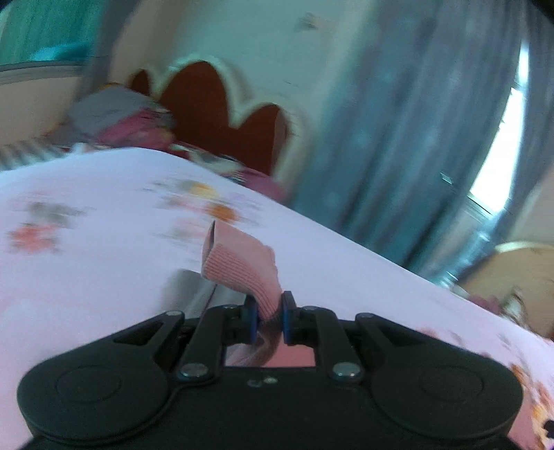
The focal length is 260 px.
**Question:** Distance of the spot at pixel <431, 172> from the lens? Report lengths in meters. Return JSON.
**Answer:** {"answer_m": 1.103}

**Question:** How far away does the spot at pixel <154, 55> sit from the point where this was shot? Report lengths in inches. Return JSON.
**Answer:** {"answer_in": 52.8}

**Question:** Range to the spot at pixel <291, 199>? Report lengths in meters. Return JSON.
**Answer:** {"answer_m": 1.452}

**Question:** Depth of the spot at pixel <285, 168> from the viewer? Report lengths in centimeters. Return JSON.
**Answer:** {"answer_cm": 138.9}

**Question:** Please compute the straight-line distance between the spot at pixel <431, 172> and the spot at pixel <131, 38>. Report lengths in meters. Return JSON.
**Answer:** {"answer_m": 2.097}

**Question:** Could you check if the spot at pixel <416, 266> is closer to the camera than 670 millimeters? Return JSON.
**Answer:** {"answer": false}

